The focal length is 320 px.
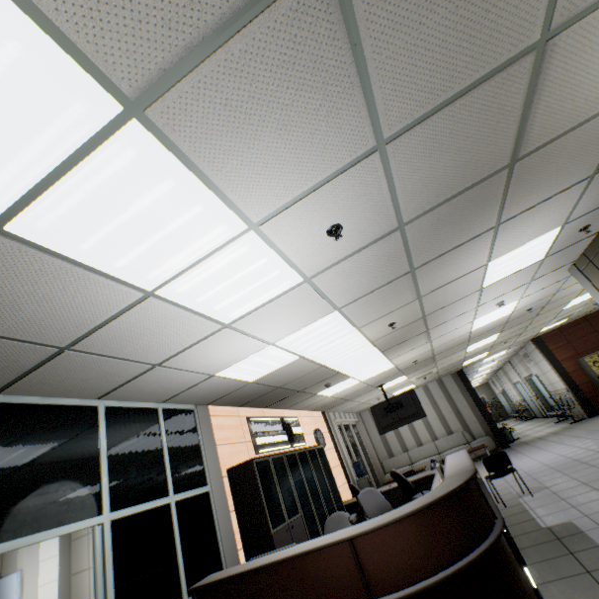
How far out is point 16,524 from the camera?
2669mm

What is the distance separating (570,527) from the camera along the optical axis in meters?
4.08

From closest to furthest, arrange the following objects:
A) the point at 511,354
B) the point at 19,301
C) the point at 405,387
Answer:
the point at 19,301 < the point at 405,387 < the point at 511,354

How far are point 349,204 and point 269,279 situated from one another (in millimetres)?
974

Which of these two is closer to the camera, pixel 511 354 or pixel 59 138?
pixel 59 138

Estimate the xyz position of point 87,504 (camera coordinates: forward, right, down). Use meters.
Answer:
(3.21, -2.18, 2.11)

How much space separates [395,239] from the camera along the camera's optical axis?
3059mm

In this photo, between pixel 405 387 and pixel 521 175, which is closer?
pixel 521 175

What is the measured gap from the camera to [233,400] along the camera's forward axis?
231 inches

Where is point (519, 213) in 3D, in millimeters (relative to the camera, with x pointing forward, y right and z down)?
(3499, 2418, -937)

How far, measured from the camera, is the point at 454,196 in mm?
2810

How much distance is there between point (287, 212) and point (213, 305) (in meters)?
1.21

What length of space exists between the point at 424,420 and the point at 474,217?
12690 mm

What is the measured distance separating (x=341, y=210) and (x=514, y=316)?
7.74m

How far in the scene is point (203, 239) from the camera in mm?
2206

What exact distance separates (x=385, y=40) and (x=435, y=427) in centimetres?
1473

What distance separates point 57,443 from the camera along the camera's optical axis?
10.7 ft

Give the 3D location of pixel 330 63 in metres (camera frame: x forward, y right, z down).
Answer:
(1.53, 0.15, -1.13)

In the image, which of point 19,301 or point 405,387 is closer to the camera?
point 19,301

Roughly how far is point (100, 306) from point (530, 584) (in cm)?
427

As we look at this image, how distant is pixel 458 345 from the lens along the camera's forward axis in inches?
346

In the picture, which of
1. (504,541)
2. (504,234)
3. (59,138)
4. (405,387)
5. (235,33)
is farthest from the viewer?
(405,387)

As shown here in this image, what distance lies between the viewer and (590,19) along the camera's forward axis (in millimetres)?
1808
